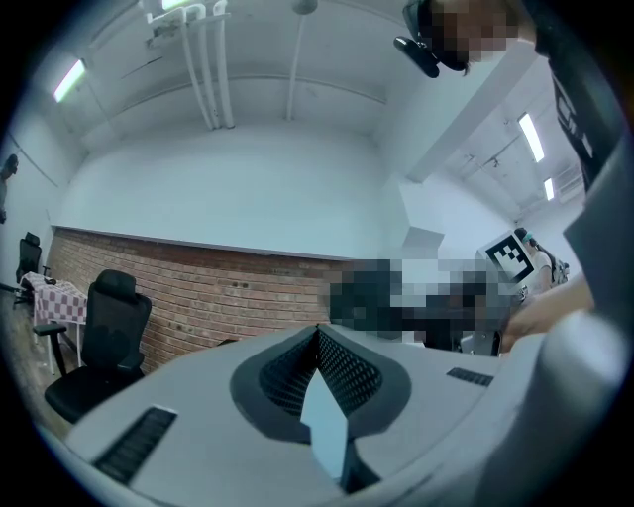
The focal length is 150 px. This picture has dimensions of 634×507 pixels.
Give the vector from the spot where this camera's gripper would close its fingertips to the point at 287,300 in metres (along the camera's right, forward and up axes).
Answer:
(-0.205, 0.839, -0.275)

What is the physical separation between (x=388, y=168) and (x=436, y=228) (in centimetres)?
78.4

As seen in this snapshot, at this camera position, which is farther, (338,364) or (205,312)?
(205,312)

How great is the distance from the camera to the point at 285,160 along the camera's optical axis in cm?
115.5

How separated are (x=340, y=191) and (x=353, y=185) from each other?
15.8cm

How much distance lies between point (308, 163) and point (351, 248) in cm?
82.5

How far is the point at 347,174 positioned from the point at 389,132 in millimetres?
804

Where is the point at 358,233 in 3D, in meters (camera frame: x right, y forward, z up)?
(0.295, 1.064, 0.131)

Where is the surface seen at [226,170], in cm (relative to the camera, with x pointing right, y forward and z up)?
(-73.6, 101.1, 64.9)

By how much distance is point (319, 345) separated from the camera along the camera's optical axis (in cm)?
9.7

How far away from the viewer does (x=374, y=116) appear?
4.558 ft

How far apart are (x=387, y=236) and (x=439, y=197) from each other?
115.3cm

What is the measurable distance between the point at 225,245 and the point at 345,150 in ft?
4.720

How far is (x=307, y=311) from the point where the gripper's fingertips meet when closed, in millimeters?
914

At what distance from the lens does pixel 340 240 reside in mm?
1014

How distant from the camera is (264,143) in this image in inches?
46.86

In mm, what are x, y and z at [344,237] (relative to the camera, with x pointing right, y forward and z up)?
(186, 1029, 97)

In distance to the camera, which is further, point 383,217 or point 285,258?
point 383,217

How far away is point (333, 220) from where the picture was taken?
1055 millimetres

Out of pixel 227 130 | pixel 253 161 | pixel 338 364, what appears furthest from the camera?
pixel 227 130

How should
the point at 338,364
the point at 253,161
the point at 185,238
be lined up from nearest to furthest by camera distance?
the point at 338,364 < the point at 185,238 < the point at 253,161

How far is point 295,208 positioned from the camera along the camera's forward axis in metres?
1.023

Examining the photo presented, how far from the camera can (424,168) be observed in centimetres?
101.0

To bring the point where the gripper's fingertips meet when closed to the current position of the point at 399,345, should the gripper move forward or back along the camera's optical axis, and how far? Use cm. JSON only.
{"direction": "back", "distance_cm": 3.8}

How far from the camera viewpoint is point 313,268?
1052 mm

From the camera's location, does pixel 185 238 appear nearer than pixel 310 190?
Yes

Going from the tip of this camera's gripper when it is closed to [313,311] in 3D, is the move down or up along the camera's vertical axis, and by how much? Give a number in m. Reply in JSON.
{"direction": "down", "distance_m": 0.352}
